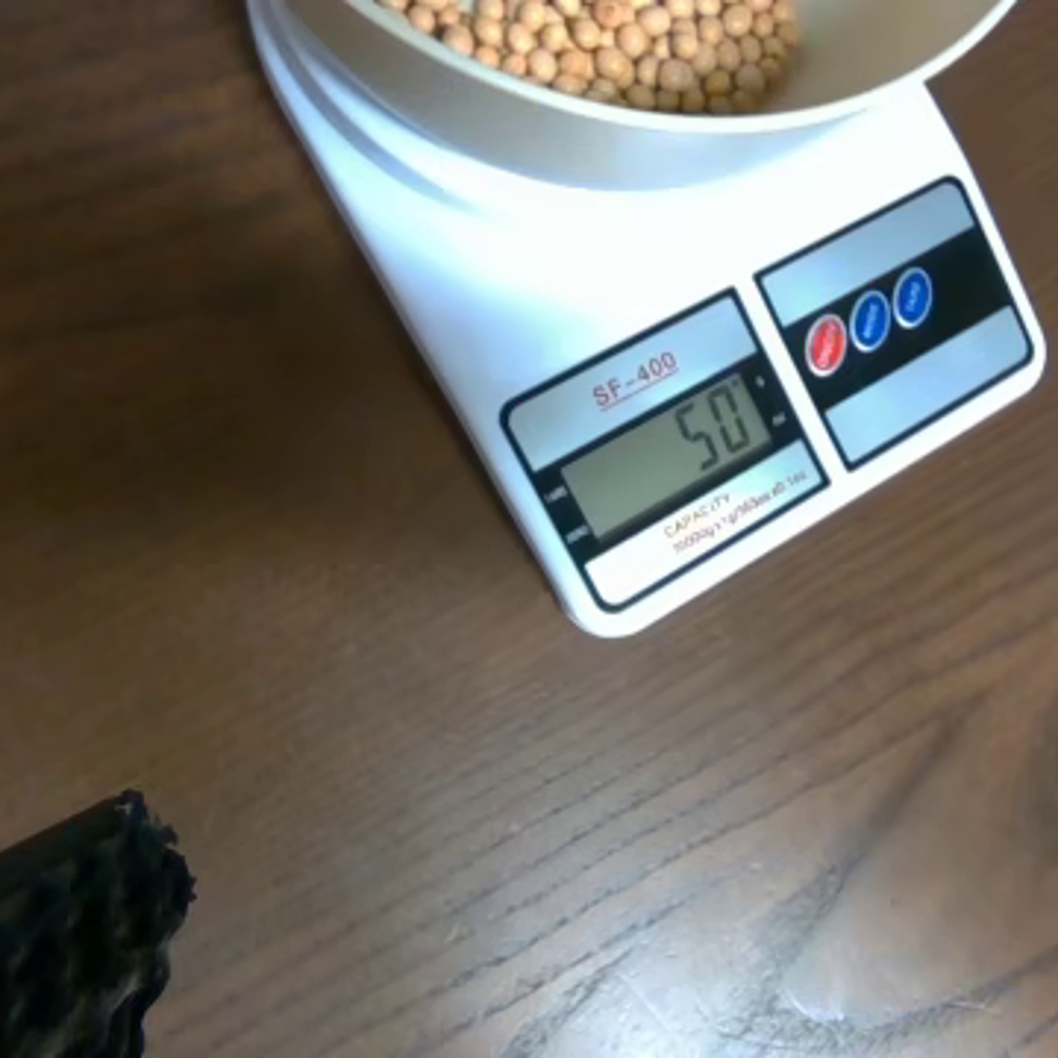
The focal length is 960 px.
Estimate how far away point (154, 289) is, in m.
0.221
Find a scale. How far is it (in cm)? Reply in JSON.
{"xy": [712, 348], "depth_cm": 23.2}
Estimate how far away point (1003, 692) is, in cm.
26.3
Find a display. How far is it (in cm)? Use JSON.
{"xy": [706, 436], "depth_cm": 23.1}
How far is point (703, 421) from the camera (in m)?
0.231
